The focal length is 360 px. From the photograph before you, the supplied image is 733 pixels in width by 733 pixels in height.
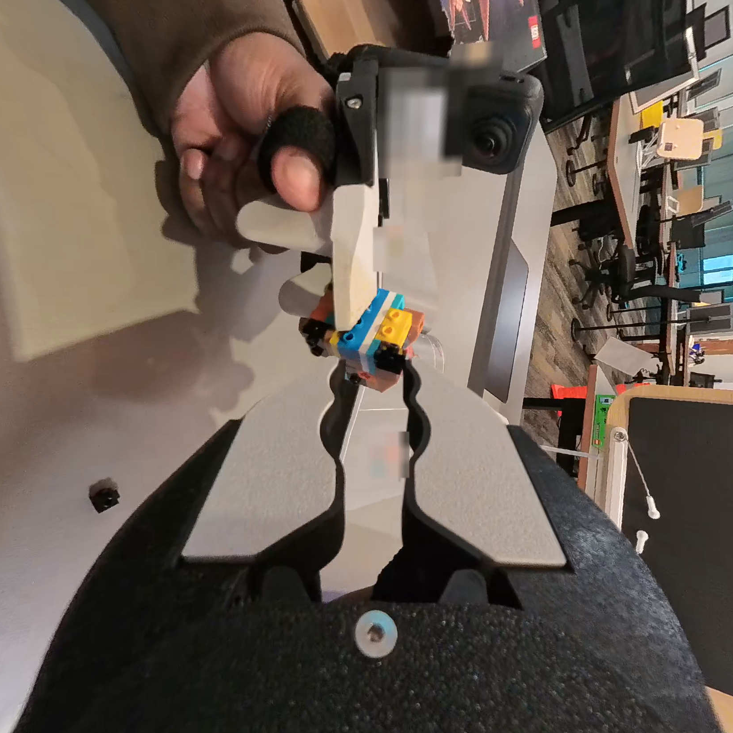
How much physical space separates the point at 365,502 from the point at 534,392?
2953mm

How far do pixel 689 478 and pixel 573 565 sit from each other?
1.536ft

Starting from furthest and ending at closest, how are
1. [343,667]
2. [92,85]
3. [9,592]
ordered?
[92,85]
[9,592]
[343,667]

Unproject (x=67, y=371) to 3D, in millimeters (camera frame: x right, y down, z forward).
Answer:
(-153, 4, 188)

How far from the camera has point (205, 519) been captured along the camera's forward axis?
68 mm

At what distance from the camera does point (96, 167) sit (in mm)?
201

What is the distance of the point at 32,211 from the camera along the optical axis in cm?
18.2

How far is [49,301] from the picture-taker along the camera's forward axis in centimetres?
18.4

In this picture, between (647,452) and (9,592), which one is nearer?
(9,592)

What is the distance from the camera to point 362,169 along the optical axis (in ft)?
0.470

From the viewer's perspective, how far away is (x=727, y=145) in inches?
188.05

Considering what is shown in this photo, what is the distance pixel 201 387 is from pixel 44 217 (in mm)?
112

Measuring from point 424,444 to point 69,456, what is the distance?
0.644 feet

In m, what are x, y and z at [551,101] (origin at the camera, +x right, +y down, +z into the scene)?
(0.972, -1.370, 1.917)

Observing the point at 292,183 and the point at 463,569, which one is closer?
the point at 463,569

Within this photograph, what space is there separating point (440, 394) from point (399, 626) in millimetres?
65

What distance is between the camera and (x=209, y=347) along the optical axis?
0.785 feet

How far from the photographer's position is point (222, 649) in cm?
4.6

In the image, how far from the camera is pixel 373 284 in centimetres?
14.6

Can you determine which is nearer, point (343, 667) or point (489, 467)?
point (343, 667)

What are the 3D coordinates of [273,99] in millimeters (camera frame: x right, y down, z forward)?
(-41, -119, 170)

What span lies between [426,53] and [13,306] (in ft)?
1.503

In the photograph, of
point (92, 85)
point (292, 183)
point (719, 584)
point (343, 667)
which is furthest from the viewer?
point (719, 584)
